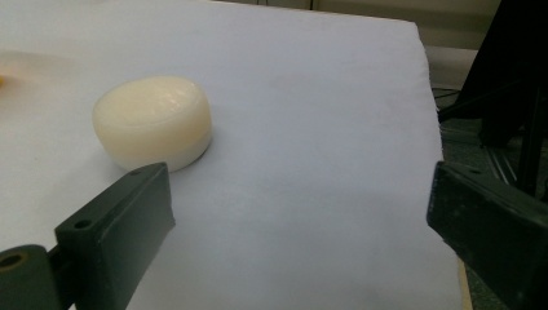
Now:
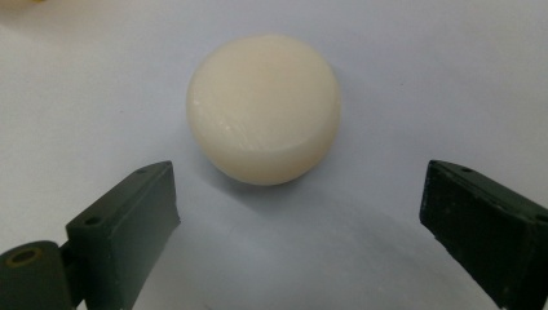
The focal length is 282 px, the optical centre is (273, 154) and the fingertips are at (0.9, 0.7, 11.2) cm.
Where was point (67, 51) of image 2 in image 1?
out of view
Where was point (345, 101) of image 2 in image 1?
[220, 118]
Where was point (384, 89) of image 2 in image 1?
[249, 109]
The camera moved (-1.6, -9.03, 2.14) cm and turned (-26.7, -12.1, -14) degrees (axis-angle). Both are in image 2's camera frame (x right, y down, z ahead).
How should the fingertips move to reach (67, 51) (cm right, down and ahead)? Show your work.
Same point in image 1: out of view, so can't triangulate
Estimated depth ≈ 17.1 cm
Right of the camera ≈ -12.6 cm
Down from the camera ≈ -6.4 cm
Offset = (right, down, depth) - fingertips = (-12.6, -6.4, 17.1) - (0.9, 0.7, 11.2) = (-13.5, -7.1, 5.9) cm
Would the fingertips close on that exact spot? no
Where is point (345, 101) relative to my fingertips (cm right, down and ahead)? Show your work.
Same point in image 1: (220, 118)
Lens distortion: small
Without the rotation = (220, 118) rotated by (26.7, 12.1, 14) degrees = (307, -40)
Parallax in y = -40 - 101 = -141 px
Pixels from centre = -40 - 154 = -194 px
Depth = (focal length × move down - pixels from centre × move ahead) / parallax = (282 × (-9.03) - (-194) × 2.14) / (-141) = (-2546.46 - (-415.16)) / (-141) = -2131.3 / (-141) = 15.1 cm
Right of the camera = (x - centre x) × depth / focal length = (345 - 273) × 15.1 / 282 = 3.9 cm
Down from the camera = (y - centre y) × depth / focal length = (101 - 154) × 15.1 / 282 = -2.8 cm
Offset = (right, down, depth) - fingertips = (3.9, -2.8, 15.1) - (0.9, 0.7, 11.2) = (3.0, -3.5, 3.9) cm
Would the fingertips close on that exact spot? no
